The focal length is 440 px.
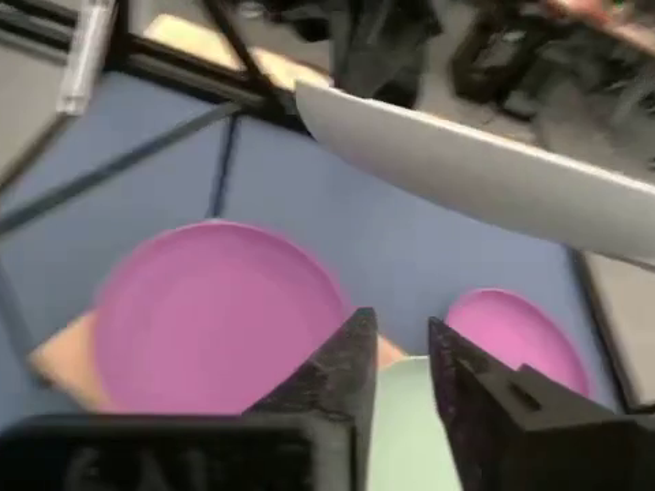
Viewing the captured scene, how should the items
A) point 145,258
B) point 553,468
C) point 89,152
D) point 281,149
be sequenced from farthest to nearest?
point 281,149 → point 89,152 → point 145,258 → point 553,468

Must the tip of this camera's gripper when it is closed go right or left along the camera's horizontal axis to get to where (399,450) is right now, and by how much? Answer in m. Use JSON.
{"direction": "right", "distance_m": 0.038}

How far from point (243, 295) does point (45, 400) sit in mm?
164

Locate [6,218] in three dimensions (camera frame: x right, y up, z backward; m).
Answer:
(-0.292, 0.024, -0.419)

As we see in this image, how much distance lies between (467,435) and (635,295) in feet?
8.749

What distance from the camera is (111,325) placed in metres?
0.308

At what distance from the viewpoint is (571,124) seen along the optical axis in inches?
119.28

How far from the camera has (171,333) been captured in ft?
1.086

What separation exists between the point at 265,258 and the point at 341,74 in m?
0.183

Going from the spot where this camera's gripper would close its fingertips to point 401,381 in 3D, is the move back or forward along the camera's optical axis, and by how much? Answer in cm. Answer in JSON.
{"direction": "forward", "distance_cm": 24.4}

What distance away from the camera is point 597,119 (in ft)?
10.617

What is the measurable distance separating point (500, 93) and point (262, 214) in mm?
2661

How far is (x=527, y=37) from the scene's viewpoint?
246.5cm

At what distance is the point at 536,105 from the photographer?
2.857m

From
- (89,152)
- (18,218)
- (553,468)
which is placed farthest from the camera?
(89,152)

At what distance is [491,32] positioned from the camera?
8.440ft

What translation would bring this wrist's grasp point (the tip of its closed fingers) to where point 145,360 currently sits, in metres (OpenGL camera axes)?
(-0.143, -0.061, -0.204)

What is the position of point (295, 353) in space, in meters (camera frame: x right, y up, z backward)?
(-0.025, -0.085, -0.350)

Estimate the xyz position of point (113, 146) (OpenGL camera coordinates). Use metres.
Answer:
(-0.240, 0.112, -0.514)

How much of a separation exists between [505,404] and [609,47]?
165.64 inches

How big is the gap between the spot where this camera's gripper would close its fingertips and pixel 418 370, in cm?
26.7

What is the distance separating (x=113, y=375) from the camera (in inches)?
11.47

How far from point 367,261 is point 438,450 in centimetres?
23.8

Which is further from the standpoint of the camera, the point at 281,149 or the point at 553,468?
the point at 281,149

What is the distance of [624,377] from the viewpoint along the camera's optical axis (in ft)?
1.749

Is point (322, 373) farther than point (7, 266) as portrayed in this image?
No

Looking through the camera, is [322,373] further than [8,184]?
No
